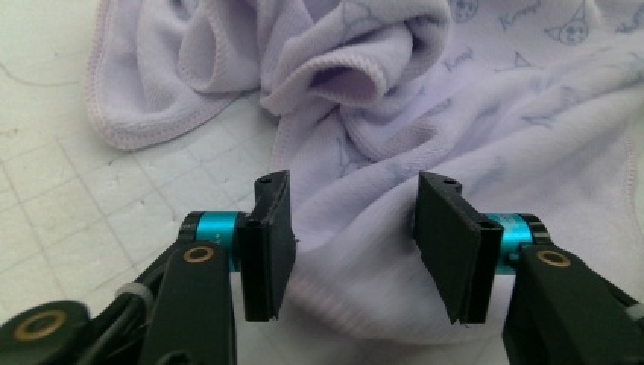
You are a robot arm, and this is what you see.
Comparing the pale lilac terry towel at (488,114) with the surface at (198,230), the object at greater depth is the pale lilac terry towel at (488,114).
The camera sees the surface at (416,110) at a depth of 0.164 m.
The surface at (202,271) and the surface at (38,47) differ in depth, and the closer of them is the surface at (202,271).
The camera is separated from the surface at (211,163) by 0.139 m.
